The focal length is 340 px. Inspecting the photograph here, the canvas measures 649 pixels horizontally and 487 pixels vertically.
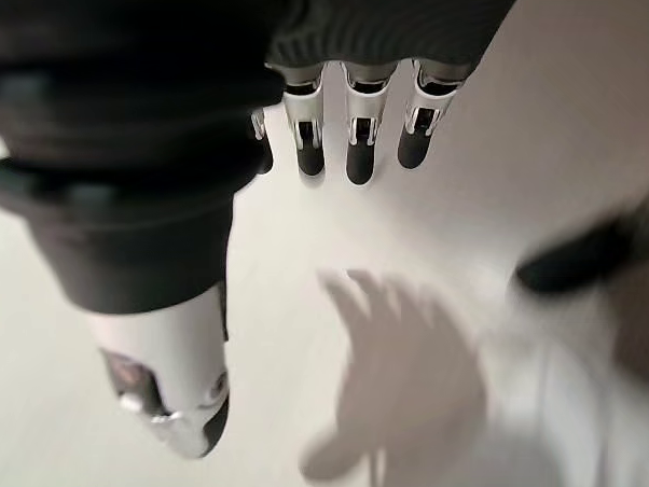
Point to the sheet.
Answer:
(440, 392)

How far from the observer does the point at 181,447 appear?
82 mm

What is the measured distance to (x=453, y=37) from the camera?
0.076 metres

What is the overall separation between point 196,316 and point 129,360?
1.6 cm

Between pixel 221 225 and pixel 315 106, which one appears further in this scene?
pixel 315 106

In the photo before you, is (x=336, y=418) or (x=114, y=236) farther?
(x=336, y=418)

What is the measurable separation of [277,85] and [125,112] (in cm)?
2.5

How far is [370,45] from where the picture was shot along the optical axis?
0.074m

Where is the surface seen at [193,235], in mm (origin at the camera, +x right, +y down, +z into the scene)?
(-23, -1, 61)

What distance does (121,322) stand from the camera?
63 mm

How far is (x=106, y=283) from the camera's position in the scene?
5.9cm

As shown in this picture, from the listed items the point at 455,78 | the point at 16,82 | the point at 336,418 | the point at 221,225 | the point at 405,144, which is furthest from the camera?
the point at 336,418

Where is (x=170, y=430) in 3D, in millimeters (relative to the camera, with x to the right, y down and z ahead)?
(-36, 44, 78)

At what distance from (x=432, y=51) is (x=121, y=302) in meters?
0.084

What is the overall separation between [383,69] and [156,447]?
0.306 metres

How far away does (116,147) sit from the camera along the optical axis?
0.157ft

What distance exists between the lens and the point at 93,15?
0.132ft

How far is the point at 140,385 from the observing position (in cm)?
7.0
